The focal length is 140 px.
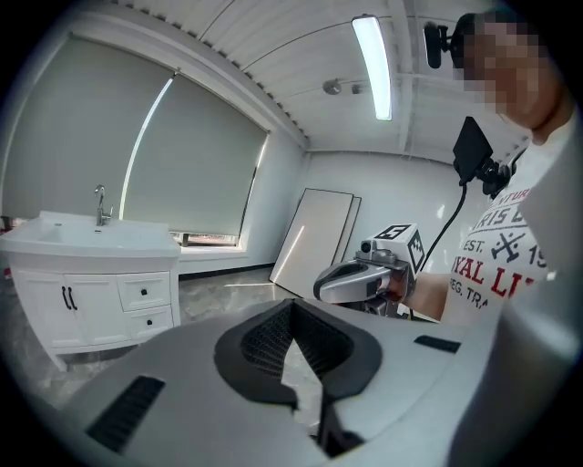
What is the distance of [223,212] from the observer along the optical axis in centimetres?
207.6

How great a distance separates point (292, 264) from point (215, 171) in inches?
74.22

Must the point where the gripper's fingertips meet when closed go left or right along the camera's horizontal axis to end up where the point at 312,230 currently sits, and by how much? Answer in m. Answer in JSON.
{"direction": "right", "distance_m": 0.337}

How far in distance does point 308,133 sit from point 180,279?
11.386 ft

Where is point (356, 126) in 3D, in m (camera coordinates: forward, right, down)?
(1.904, 1.120, -1.877)

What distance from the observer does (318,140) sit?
2675 mm

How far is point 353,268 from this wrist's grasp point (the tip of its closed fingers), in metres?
0.116

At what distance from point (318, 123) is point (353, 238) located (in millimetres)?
2236

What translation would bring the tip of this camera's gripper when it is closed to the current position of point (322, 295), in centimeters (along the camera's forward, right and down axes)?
(3.8, 2.7, 1.8)

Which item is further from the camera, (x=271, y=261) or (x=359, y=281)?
(x=271, y=261)

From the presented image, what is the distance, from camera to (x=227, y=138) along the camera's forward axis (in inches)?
68.14

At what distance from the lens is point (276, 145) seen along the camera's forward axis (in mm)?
2264

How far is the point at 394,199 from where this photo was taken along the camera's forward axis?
2014 millimetres

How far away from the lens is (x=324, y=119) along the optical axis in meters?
2.010

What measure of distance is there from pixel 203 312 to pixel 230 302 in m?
0.357

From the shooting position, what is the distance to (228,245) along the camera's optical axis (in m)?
2.353

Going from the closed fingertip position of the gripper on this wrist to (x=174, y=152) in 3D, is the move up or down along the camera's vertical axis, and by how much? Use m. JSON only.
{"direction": "up", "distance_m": 1.068}

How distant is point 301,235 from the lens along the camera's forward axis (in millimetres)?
2327

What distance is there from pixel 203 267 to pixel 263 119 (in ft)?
8.397

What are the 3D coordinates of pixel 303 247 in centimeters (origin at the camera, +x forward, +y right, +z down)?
(224.8, 19.1, 22.3)

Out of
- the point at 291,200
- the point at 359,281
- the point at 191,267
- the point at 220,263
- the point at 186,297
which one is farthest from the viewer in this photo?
the point at 291,200

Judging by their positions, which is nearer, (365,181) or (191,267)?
(191,267)

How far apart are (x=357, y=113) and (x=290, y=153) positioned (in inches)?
57.38

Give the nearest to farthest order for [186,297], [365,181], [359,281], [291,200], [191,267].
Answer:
[359,281]
[186,297]
[191,267]
[365,181]
[291,200]

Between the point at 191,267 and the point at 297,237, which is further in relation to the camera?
the point at 297,237

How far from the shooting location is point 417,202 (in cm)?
180.7

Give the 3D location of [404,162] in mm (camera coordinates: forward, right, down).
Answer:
(1931, 2033, -1299)
